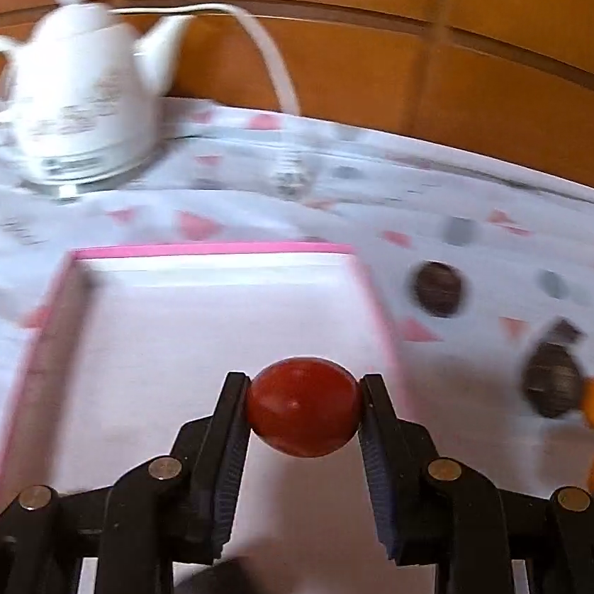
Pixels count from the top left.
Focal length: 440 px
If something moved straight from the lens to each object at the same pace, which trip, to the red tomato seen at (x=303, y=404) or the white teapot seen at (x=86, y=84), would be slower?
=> the white teapot
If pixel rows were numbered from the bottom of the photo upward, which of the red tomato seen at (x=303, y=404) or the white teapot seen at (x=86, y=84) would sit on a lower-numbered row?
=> the red tomato
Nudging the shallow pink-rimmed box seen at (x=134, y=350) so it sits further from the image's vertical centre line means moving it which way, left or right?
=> left
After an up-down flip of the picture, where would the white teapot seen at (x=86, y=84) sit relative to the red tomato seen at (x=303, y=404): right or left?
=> left
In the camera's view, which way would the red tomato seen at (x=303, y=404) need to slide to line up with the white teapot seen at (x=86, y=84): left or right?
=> left
